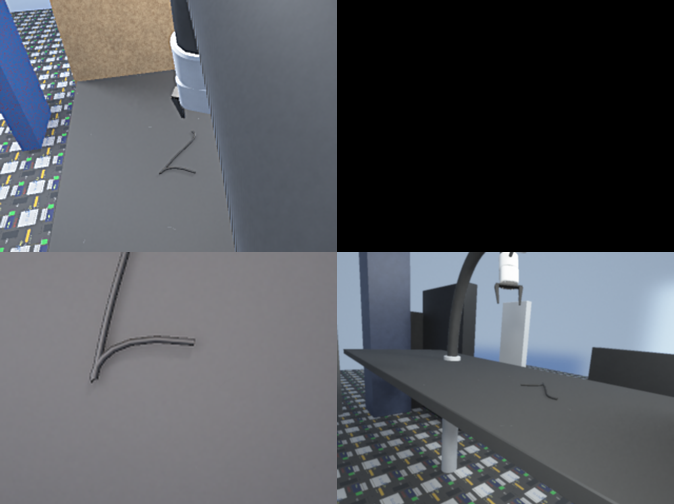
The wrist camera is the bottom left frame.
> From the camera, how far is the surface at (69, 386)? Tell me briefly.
Looks like 41.8 centimetres.
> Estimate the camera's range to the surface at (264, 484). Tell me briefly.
Maybe 39.0 centimetres.
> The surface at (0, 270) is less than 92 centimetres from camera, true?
yes
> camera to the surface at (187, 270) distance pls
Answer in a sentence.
The depth is 40.4 centimetres.
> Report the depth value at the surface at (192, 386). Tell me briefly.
Depth: 40.2 centimetres.
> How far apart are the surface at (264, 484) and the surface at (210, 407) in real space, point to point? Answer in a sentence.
I get 8.3 centimetres.
